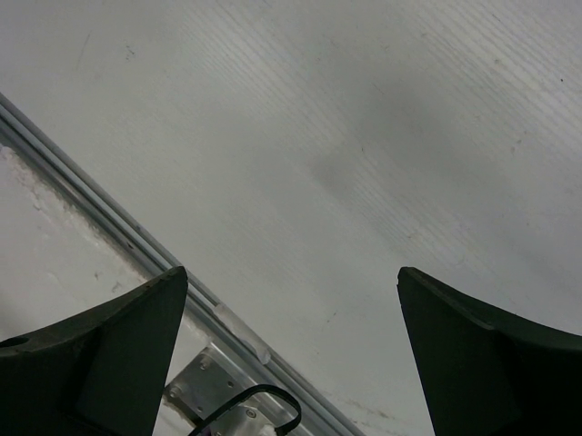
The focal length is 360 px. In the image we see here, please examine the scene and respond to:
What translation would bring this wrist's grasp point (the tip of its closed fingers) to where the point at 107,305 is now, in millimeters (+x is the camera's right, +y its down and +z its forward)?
(-52, 1, -46)

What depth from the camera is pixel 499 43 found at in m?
0.180

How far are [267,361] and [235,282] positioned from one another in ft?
0.264

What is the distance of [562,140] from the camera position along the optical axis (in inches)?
7.33

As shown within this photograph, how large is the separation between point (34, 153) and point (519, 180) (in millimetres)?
384

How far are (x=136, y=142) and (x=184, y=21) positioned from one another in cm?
9.7

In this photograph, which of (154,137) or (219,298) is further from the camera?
(219,298)

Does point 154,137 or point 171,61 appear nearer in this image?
point 171,61

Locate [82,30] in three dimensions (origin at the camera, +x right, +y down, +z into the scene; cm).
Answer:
(-15.5, -13.8, 25.7)

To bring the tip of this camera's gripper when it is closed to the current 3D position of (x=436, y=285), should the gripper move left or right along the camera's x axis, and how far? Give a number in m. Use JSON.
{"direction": "right", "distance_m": 0.049}

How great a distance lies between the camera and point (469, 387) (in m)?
0.090

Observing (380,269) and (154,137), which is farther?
(154,137)

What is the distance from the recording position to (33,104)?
11.76 inches

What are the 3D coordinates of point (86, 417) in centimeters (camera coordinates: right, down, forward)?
(-4.6, 4.4, 7.8)

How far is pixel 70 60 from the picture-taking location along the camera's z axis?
27.0 cm

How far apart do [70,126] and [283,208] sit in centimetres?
19.5

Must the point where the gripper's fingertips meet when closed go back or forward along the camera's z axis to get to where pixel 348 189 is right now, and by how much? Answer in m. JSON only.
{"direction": "forward", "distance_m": 0.086}

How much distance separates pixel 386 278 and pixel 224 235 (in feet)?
0.417

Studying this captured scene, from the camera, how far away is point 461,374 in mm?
94

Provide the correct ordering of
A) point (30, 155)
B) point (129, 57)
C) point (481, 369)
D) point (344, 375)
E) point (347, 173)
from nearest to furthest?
point (481, 369)
point (347, 173)
point (129, 57)
point (344, 375)
point (30, 155)

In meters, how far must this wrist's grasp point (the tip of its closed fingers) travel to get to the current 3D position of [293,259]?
0.120

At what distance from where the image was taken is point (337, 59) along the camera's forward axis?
8.20 inches

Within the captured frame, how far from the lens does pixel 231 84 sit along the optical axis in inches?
9.24

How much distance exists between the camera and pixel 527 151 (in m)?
0.193

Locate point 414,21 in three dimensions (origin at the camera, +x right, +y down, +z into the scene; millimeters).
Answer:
(63, -106, 189)

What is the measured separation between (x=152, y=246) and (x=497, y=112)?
0.276 metres

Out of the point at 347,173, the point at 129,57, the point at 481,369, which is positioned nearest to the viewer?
the point at 481,369
